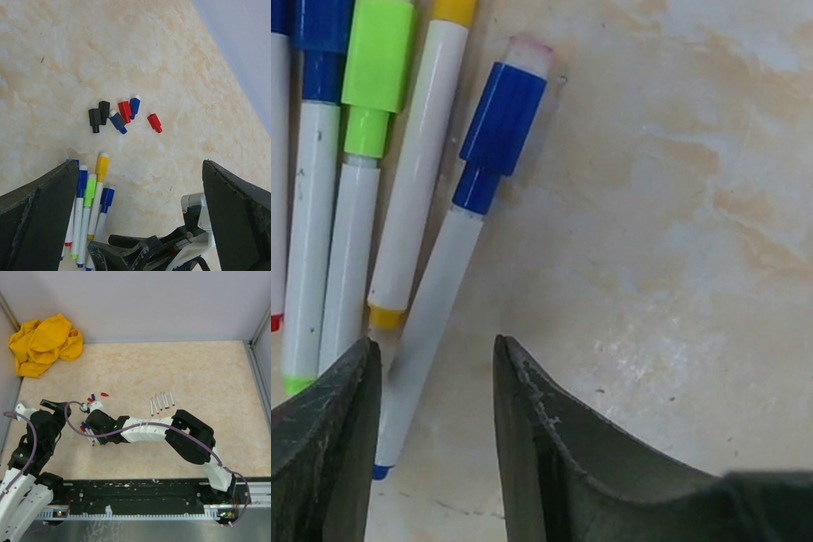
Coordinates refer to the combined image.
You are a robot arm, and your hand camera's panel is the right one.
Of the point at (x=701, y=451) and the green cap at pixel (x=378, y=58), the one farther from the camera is the point at (x=701, y=451).
